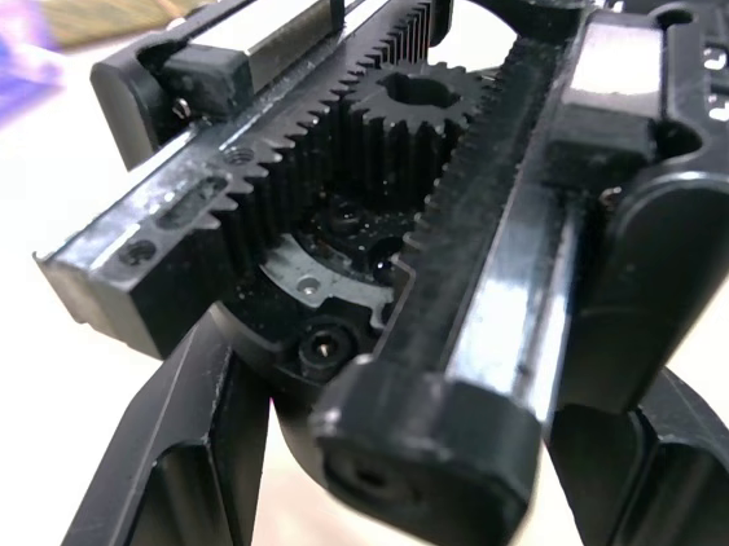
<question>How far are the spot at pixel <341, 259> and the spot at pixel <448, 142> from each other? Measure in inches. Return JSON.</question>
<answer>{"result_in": 0.8}</answer>
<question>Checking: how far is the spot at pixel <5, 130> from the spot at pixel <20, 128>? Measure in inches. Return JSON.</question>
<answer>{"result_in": 0.4}</answer>
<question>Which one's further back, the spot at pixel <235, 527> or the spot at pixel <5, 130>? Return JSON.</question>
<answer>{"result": "spot at pixel <5, 130>"}</answer>
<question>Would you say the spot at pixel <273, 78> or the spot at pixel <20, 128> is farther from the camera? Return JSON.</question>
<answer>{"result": "spot at pixel <20, 128>"}</answer>
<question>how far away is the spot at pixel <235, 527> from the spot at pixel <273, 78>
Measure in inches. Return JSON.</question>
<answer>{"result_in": 2.3}</answer>
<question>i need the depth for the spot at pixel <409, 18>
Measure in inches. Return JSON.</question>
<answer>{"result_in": 3.0}</answer>
